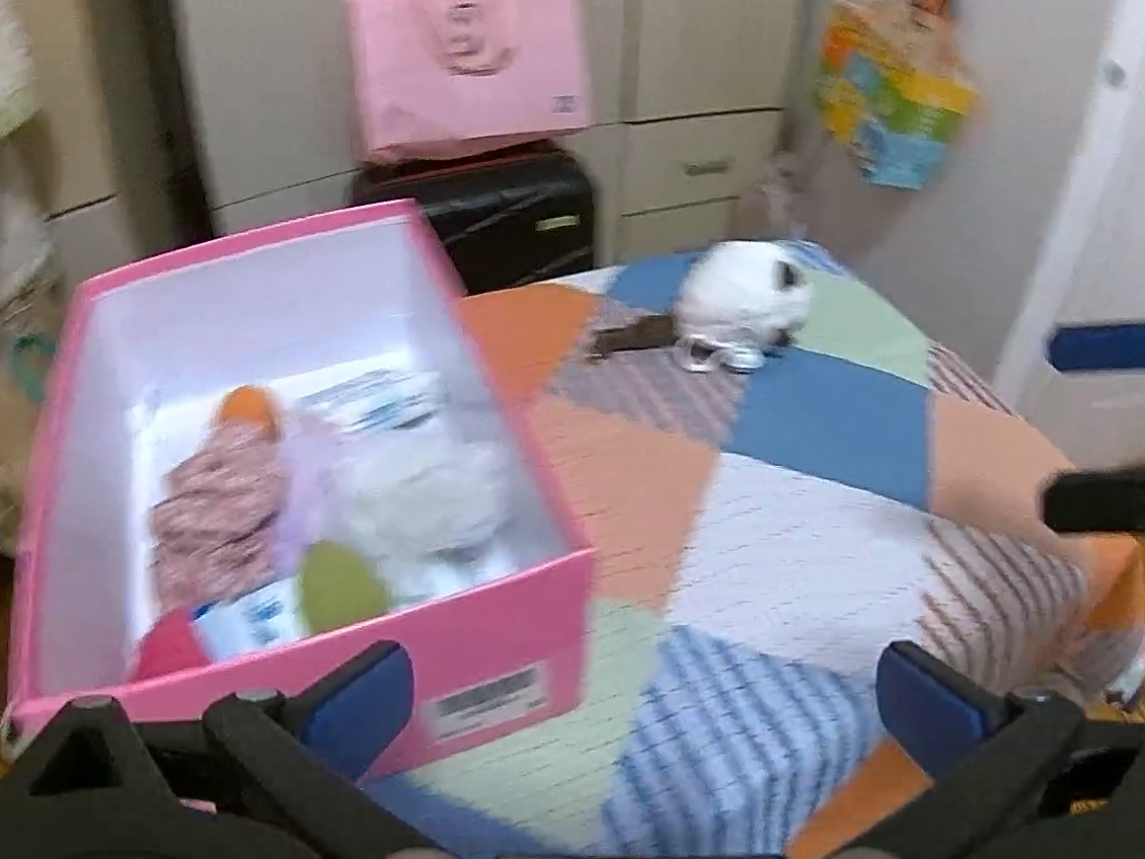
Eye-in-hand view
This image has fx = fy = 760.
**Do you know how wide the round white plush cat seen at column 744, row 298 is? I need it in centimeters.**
roughly 8.8 cm

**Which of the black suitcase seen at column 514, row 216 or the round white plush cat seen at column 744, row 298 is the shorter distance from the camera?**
the round white plush cat

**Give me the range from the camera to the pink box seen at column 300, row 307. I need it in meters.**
roughly 0.421 m

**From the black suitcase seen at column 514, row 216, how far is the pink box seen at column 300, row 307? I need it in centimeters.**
roughly 61.8 cm

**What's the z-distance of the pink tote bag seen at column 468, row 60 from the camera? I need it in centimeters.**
roughly 90.1 cm

